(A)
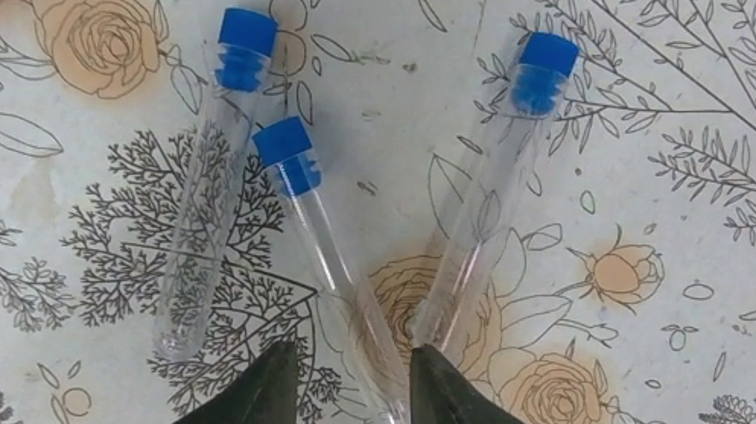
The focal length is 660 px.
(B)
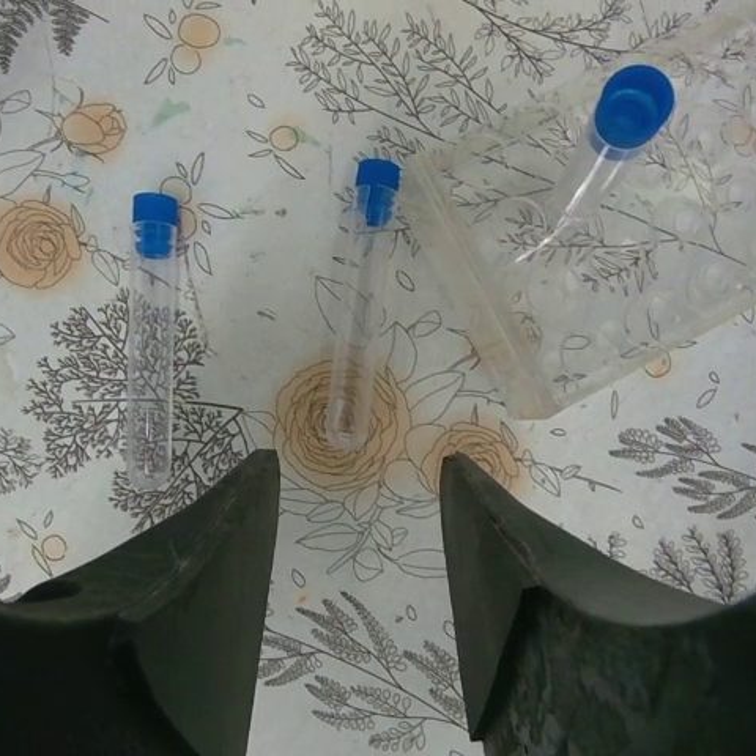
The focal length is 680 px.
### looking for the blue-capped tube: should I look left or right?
left

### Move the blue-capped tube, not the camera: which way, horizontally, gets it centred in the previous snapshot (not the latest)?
right

